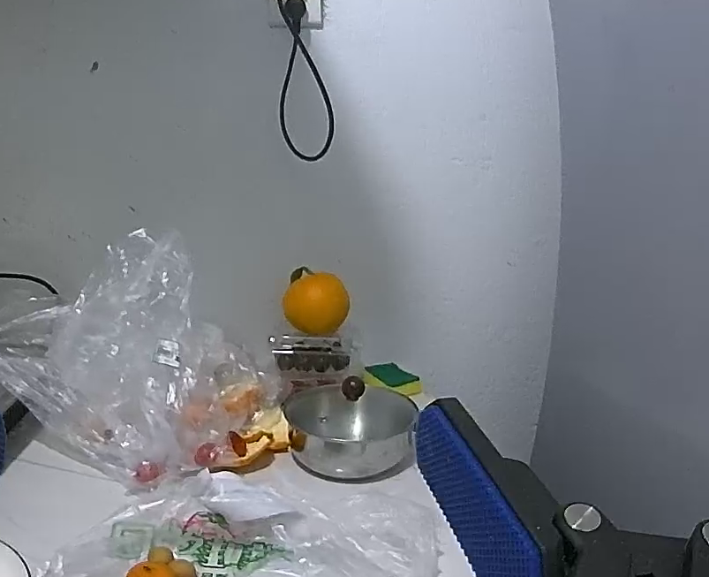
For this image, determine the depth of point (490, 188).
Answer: 0.937 m
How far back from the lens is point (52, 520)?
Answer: 0.470 m
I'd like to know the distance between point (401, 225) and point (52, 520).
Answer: 0.684 m
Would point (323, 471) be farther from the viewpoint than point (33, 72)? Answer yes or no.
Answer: no
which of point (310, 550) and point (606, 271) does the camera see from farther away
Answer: point (606, 271)
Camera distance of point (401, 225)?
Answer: 0.911 m
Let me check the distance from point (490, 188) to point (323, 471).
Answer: 0.569 m
